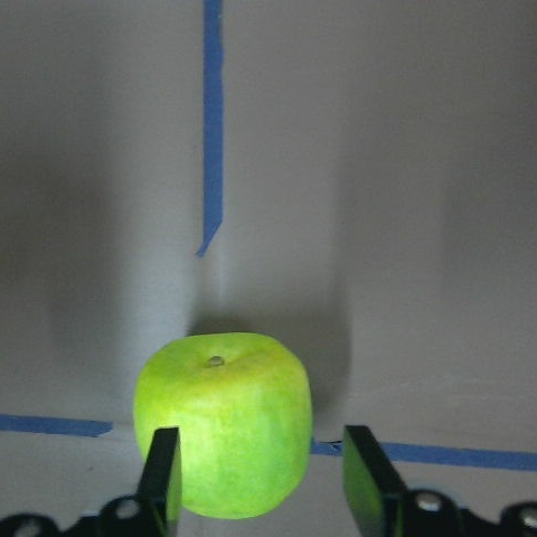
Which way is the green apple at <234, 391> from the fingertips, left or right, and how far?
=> left 0.007 metres
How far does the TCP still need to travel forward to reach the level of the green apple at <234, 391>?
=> approx. 0.053 metres
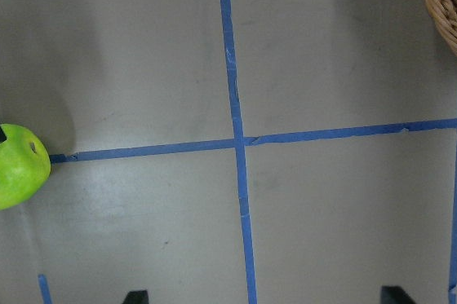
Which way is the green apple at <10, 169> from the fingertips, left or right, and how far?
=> left 0.218 metres
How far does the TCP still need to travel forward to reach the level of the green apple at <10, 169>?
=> approx. 0.190 metres
